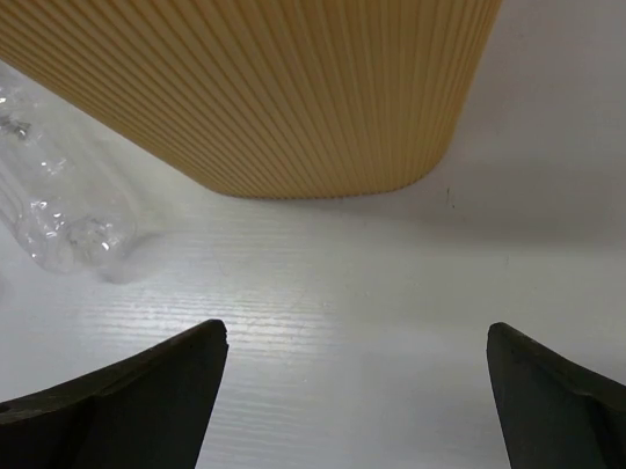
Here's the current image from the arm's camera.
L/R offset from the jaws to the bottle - 22.0cm left.
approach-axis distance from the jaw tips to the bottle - 16.6cm.
